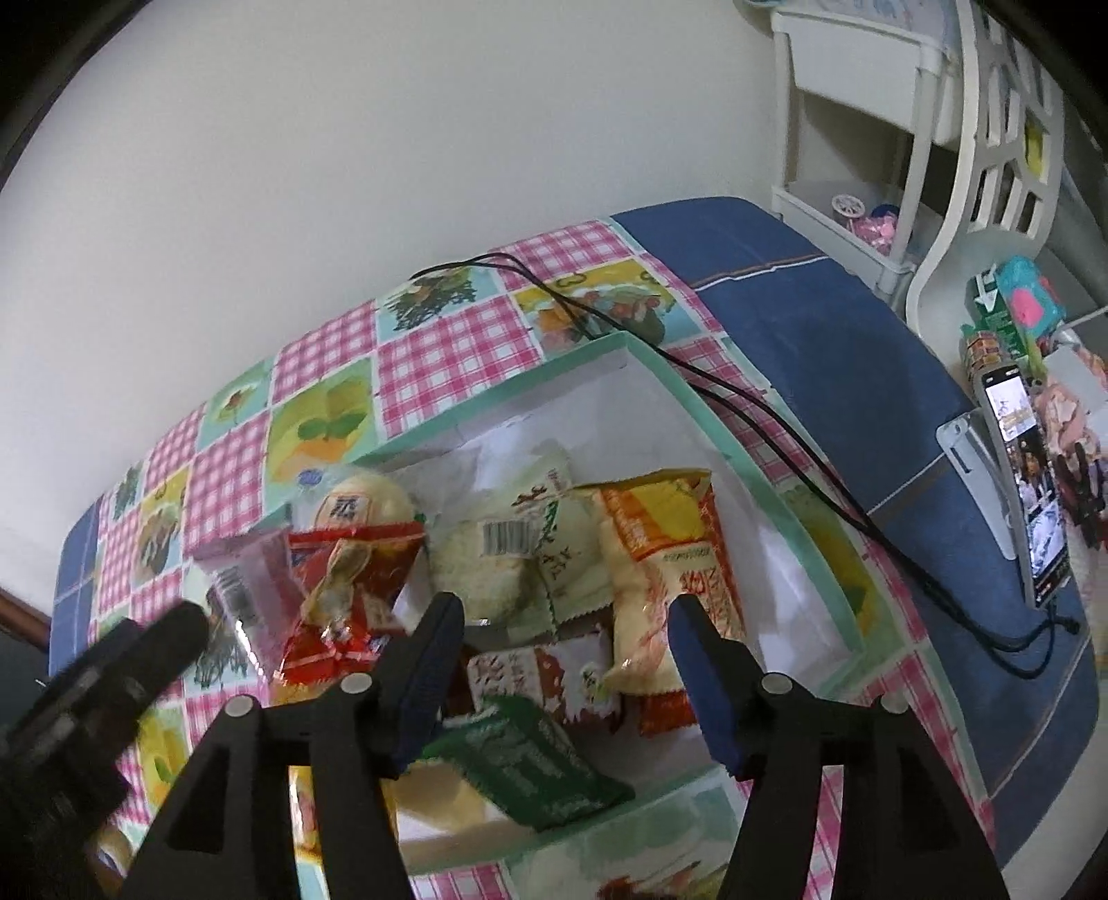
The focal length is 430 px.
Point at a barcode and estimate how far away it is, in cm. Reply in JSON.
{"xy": [513, 536], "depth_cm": 18.8}
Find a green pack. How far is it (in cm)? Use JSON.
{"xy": [510, 751], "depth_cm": 13.4}
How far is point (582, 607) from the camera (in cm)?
19.7
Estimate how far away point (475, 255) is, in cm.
39.9
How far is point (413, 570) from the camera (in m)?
0.22
